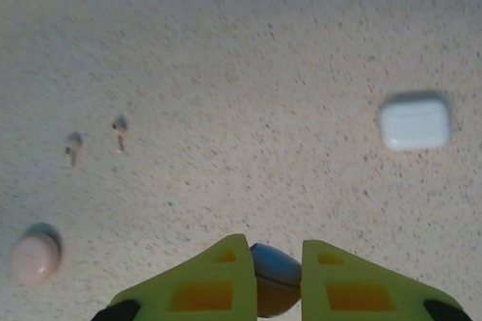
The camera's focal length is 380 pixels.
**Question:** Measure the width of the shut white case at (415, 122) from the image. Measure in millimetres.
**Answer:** I'd put it at 58 mm.

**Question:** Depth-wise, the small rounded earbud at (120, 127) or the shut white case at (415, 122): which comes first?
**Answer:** The shut white case, by the look of it.

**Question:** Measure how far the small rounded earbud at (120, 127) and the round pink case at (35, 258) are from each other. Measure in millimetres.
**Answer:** ~154 mm

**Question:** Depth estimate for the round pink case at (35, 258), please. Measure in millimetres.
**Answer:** Approximately 374 mm.

